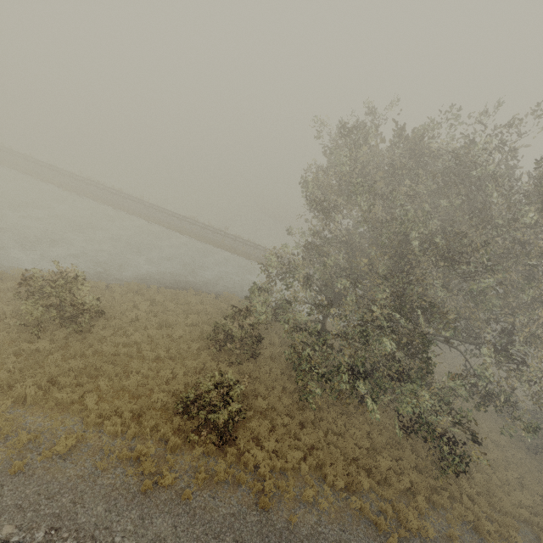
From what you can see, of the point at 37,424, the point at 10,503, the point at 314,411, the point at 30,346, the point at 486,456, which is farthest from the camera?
the point at 486,456

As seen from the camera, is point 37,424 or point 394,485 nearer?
point 37,424

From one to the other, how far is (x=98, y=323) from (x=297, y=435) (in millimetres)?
11448

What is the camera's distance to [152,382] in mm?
12180

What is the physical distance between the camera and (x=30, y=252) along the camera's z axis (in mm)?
18219

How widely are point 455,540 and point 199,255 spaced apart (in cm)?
2634

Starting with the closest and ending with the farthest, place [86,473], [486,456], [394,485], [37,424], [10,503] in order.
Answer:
[10,503] → [86,473] → [37,424] → [394,485] → [486,456]

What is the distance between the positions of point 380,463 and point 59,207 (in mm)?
32842

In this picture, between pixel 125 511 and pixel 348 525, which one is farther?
pixel 348 525

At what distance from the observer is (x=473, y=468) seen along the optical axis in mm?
15211

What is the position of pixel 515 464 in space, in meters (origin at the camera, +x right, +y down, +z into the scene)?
(15.75, 12.46, 17.53)

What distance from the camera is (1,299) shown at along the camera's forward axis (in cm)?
1355

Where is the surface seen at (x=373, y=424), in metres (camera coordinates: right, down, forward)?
(5.83, 8.74, 15.49)

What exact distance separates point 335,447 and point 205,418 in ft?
21.9

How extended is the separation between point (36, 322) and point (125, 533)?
9834mm

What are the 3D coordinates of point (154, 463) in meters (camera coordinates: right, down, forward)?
(-4.03, 6.64, 9.38)

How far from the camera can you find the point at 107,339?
1388cm

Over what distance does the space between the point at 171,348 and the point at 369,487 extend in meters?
11.4

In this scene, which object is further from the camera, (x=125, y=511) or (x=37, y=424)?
(x=37, y=424)

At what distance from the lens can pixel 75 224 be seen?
80.1ft

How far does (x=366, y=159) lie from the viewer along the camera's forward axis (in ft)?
39.0
